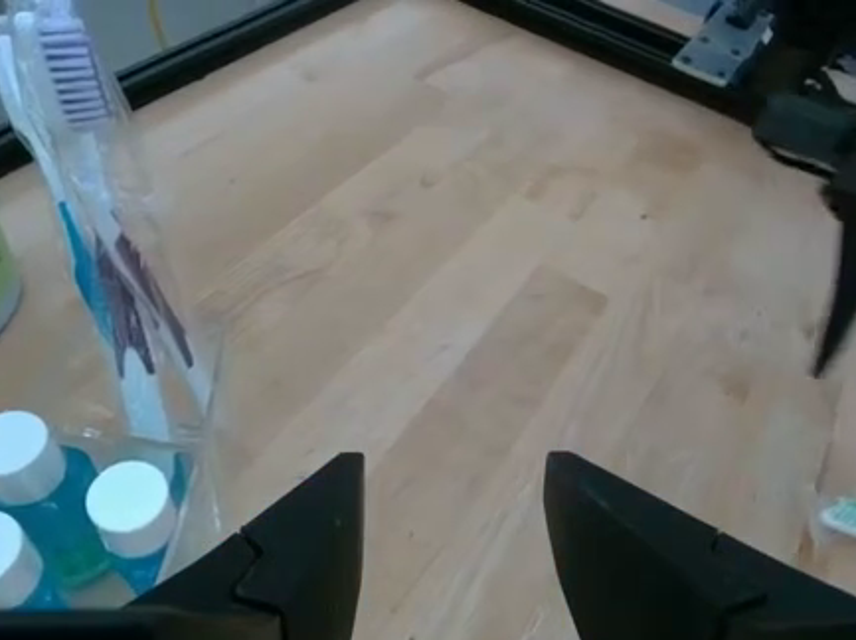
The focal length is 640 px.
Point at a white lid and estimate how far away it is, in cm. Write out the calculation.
Location: (131, 506)
Edge pixels: (116, 464), (146, 554)
Span in pixels = √((146 − 116)² + (554 − 464)²) = 95 px
True span ≈ 2.7 cm
Depth = focal length × true span / span in pixels = 640 × 2.7 / 95 = 18.2 cm
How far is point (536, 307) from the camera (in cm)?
38.1
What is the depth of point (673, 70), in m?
0.553
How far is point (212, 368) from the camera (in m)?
0.328
